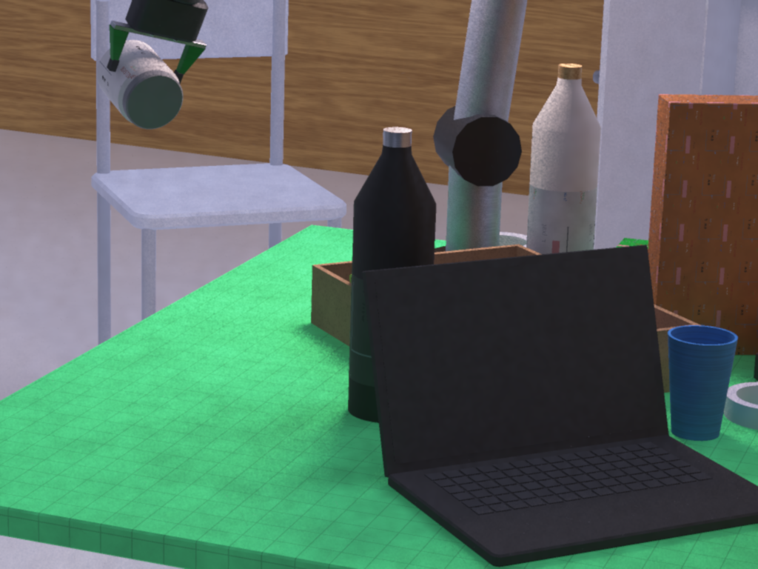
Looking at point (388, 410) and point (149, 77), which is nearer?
point (388, 410)

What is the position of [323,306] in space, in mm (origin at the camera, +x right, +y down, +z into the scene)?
(-68, 27, 2448)

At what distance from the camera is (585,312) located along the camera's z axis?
205.5 centimetres

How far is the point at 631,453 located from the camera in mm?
2029

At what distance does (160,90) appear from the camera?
249.9cm

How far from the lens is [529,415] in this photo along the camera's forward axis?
201.8cm

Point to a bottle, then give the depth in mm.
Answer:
(564, 169), 2538 mm

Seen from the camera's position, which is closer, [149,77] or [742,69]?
[149,77]

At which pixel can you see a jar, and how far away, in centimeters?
(141, 86), 248.4 centimeters

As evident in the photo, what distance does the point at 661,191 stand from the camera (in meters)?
2.357

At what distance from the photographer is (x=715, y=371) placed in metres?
2.079

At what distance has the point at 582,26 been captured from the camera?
5.980 metres

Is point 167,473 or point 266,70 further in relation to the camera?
point 266,70

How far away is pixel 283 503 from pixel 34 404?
390 mm

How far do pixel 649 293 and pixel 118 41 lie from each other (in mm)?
793

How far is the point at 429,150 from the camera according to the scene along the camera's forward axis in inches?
247.33

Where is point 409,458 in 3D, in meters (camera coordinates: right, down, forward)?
(0.030, 0.172, 1.958)

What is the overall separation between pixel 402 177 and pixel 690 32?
1.968m

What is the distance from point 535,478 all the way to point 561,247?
66.7 cm
